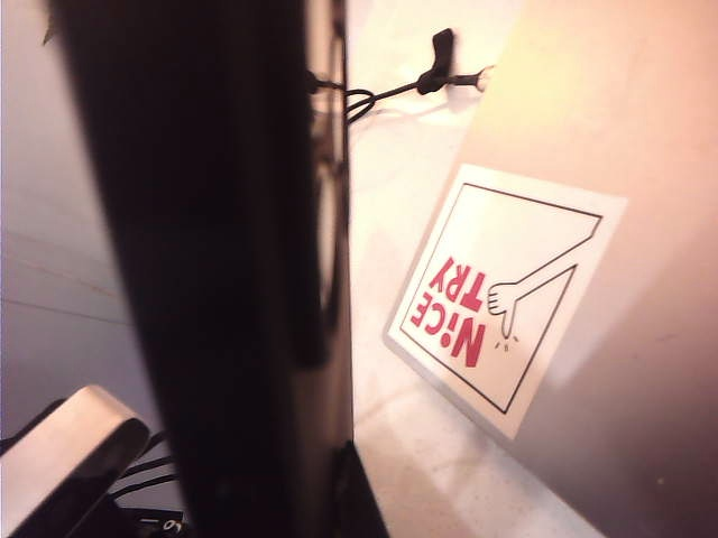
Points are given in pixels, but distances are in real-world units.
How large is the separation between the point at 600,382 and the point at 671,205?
57 millimetres

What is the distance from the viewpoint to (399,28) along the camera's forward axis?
0.381 metres

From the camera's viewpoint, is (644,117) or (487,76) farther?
(487,76)

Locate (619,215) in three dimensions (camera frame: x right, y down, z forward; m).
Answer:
(0.083, -0.017, 0.167)

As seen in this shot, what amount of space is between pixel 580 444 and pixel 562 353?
0.094 ft

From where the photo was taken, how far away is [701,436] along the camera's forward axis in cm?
13.1

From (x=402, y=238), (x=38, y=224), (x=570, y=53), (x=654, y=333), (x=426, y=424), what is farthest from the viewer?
(x=38, y=224)

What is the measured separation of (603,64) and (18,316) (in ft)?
3.394

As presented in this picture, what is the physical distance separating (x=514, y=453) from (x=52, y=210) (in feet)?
3.213

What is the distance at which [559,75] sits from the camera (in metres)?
0.206

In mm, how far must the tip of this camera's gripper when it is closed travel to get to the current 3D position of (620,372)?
102

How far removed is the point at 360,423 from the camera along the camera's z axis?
0.922ft

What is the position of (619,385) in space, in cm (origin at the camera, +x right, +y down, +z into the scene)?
(7.5, 3.5, 15.2)

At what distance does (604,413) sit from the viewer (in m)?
0.154

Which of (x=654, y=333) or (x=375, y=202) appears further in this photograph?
(x=375, y=202)

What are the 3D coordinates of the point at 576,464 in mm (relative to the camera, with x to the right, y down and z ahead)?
(64, 60, 156)

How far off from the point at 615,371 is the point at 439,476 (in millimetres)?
102

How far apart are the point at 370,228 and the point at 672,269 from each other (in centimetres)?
20.5

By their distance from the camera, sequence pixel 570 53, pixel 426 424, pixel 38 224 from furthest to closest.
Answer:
pixel 38 224
pixel 426 424
pixel 570 53

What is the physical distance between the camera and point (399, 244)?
11.88 inches

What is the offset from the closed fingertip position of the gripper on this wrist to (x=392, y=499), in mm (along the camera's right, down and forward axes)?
(22, 73, 148)

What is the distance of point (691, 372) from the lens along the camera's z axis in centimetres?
13.7

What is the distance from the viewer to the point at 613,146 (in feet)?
0.578

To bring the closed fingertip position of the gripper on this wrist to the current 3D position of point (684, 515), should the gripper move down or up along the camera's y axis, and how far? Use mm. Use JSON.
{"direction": "down", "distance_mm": 26}

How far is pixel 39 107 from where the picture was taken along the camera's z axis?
35.32 inches

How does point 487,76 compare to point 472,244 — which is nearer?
point 472,244

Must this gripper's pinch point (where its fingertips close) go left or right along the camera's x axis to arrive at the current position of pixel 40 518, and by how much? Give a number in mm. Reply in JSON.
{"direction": "left", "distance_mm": 85}
